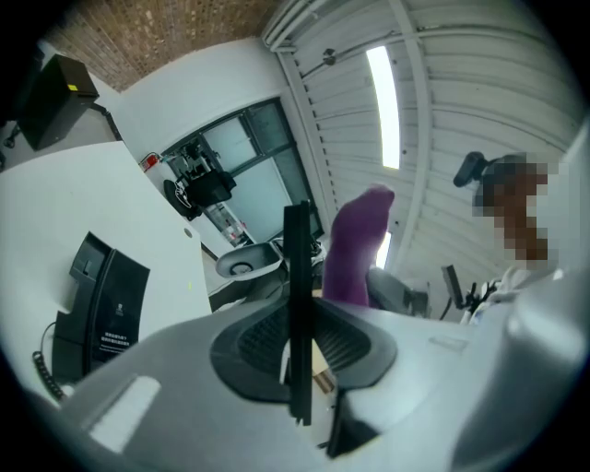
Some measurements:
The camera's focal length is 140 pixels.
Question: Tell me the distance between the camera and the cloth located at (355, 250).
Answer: About 0.4ft

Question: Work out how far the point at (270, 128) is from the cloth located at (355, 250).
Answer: About 9.2ft

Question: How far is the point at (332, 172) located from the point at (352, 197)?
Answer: About 2.1ft

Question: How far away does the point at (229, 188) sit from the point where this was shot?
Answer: About 5.9ft

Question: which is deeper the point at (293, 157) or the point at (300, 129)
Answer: The point at (293, 157)

